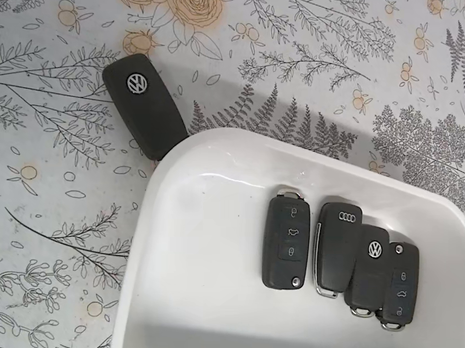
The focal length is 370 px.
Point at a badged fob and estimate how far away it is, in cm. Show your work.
Position in the image: (137, 89)
Endpoints: (122, 118), (169, 93)
Size in pixels = sqrt((169 - 122)**2 + (118 - 93)**2) = 53 px
Real size ~ 3.5 cm
Distance from the camera = focal length * real size / size in pixels = 370 * 3.5 / 53 = 24.4 cm
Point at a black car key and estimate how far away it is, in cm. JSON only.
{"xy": [286, 234], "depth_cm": 27.0}
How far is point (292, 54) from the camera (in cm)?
30.3
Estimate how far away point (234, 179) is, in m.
0.273
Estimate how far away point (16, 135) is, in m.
0.228
